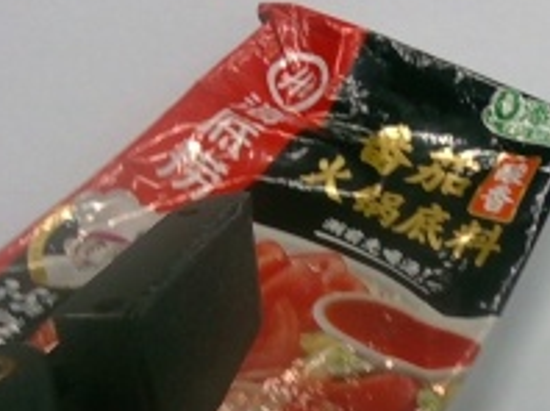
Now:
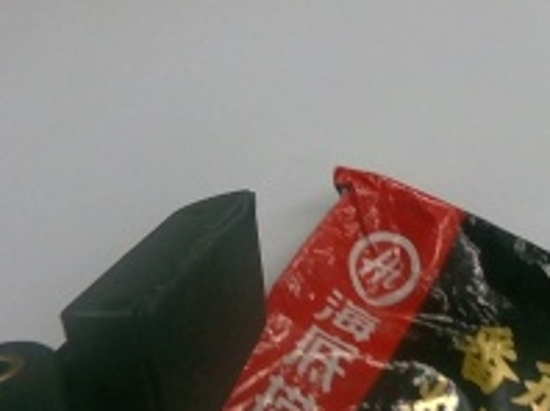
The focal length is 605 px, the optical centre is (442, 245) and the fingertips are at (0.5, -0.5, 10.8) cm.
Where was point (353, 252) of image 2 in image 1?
[272, 70]
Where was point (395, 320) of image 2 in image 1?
[306, 120]
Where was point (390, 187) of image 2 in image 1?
[306, 17]
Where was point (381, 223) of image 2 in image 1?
[298, 46]
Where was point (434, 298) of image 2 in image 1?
[341, 102]
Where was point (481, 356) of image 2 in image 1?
[381, 148]
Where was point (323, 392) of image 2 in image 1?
[232, 159]
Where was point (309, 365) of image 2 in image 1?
[220, 134]
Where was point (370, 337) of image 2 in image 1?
[278, 123]
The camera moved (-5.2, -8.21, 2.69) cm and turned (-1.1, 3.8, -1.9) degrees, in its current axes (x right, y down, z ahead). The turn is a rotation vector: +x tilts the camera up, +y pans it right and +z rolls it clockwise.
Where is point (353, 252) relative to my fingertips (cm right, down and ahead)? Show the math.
Match in image 1: (272, 70)
Lens distortion: small
Corrected for the turn = (272, 70) rotated by (1.1, -3.8, 1.9) degrees = (233, 47)
Disparity in y = 47 - 252 = -205 px
Pixels from centre = 47 - 245 = -198 px
Depth = (focal length * move down - pixels from centre * move ahead) / disparity = (605 * (-8.21) - (-198) * 2.69) / (-205) = (-4967.05 - (-532.62)) / (-205) = -4434.43 / (-205) = 21.6 cm
Right of the camera = (x - centre x) * depth / focal length = (353 - 442) * 21.6 / 605 = -3.2 cm
Down from the camera = (y - centre y) * depth / focal length = (252 - 245) * 21.6 / 605 = 0.2 cm
From the fingertips = (right, down, depth) - fingertips = (-3.2, 0.2, 21.6) - (0.5, -0.5, 10.8) = (-3.7, 0.7, 10.8) cm
Between the fingers? no
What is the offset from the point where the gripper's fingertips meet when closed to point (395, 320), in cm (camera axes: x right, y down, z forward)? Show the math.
Match in image 1: (306, 120)
Lens distortion: small
Corrected for the turn = (306, 120) rotated by (1.1, -3.8, 1.9) degrees = (267, 100)
Disparity in y = 100 - 320 = -220 px
Pixels from centre = 100 - 245 = -145 px
Depth = (focal length * move down - pixels from centre * move ahead) / disparity = (605 * (-8.21) - (-145) * 2.69) / (-220) = (-4967.05 - (-390.05)) / (-220) = -4577 / (-220) = 20.8 cm
Right of the camera = (x - centre x) * depth / focal length = (395 - 442) * 20.8 / 605 = -1.6 cm
Down from the camera = (y - centre y) * depth / focal length = (320 - 245) * 20.8 / 605 = 2.6 cm
From the fingertips = (right, down, depth) - fingertips = (-1.6, 2.6, 20.8) - (0.5, -0.5, 10.8) = (-2.1, 3.1, 10.0) cm
Between the fingers? no
